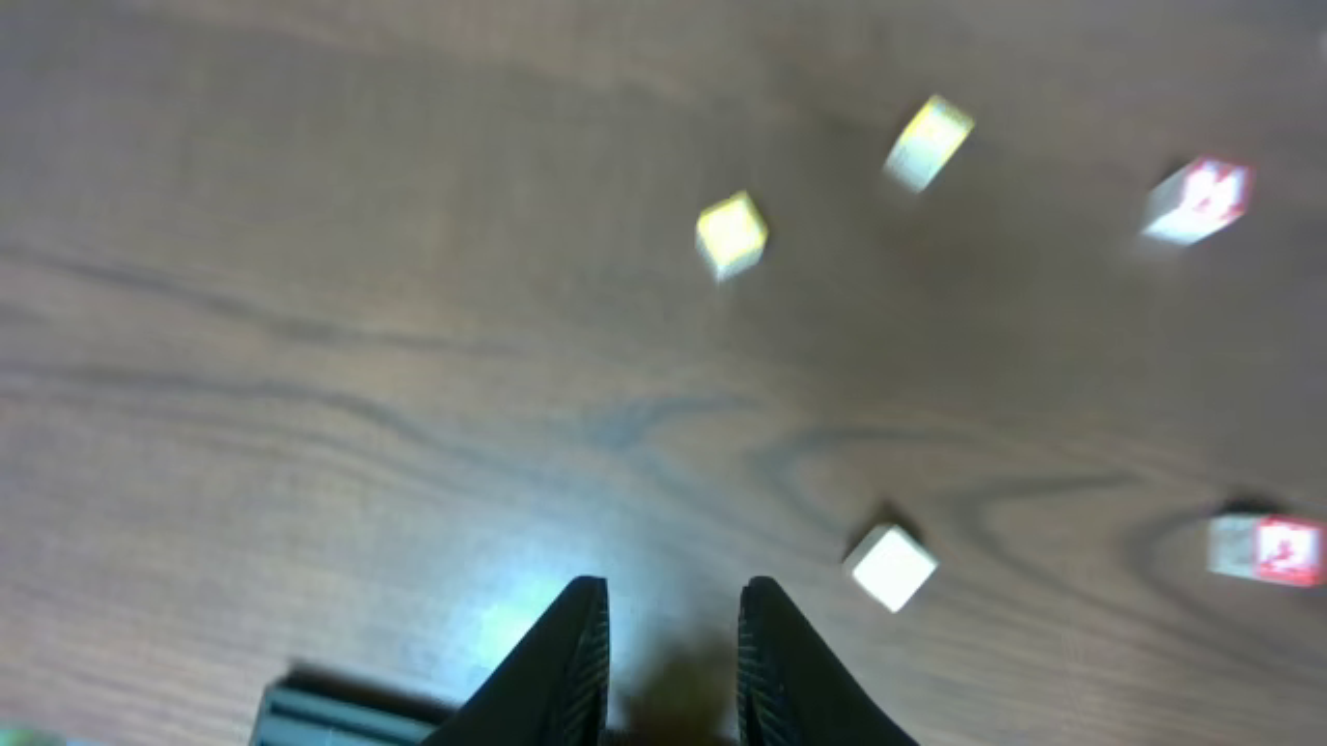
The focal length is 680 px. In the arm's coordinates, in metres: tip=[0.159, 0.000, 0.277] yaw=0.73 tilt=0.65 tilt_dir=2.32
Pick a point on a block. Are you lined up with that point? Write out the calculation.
Block: at (892, 566)
Spot straight below the gripper: (674, 534)
Error right in the image ≈ 0.113 m
Error up in the image ≈ -0.015 m
Image right, in the arm's axes = (cos(yaw), sin(yaw)) = (cos(0.73), sin(0.73)) = (0.745, 0.667)
Image up, in the arm's axes = (-sin(yaw), cos(yaw)) = (-0.667, 0.745)
Move = error right × image right + error up × image up = 0.113 × (0.745, 0.667) + (-0.015) × (-0.667, 0.745) = (0.094, 0.064) m
Target = tip + move = (0.159, 0.000) + (0.094, 0.064) = (0.253, 0.064) m
Distance to move = √(0.094² + 0.064²) = 0.114 m
Lined up (within 0.02 m)? 0.114 ≥ 0.02, so no
